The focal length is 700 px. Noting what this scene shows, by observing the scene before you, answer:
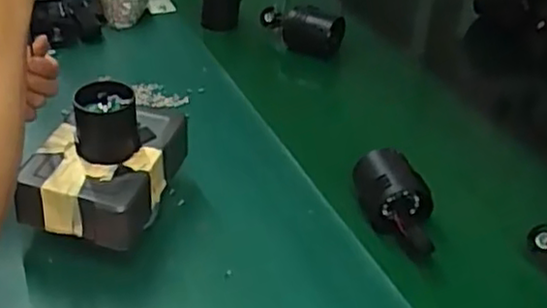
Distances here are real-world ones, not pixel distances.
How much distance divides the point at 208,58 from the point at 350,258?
1.495ft

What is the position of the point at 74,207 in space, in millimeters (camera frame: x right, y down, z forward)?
(-169, 46, 576)

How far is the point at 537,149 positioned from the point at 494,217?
13.8 centimetres

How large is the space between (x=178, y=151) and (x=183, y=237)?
0.09 metres

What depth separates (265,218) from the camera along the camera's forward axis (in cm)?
67.3

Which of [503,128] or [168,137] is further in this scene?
[503,128]

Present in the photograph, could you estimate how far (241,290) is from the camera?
600mm

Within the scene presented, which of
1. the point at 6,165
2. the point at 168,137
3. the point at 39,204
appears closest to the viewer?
the point at 6,165

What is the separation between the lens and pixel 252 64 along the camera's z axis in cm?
109.0

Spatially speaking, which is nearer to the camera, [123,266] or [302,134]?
[123,266]

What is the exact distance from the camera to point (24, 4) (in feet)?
1.55

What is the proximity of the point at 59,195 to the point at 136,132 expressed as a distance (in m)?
0.09

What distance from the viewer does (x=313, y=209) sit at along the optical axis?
684 mm

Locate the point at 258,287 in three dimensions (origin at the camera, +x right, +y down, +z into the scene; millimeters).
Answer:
(-14, 115, 603)

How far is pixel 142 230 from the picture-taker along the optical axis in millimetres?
627

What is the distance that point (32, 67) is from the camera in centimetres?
62.7

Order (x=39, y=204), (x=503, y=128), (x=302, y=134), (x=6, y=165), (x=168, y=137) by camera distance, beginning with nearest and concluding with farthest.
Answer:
(x=6, y=165), (x=39, y=204), (x=168, y=137), (x=503, y=128), (x=302, y=134)

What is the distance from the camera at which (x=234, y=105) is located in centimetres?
85.6

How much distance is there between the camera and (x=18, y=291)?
0.58 m

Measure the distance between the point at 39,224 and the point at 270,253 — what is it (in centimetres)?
21.0

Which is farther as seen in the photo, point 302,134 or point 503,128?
point 302,134

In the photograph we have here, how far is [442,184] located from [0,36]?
1.05m

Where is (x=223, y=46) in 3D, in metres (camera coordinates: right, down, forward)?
(-0.080, -0.164, 1.082)
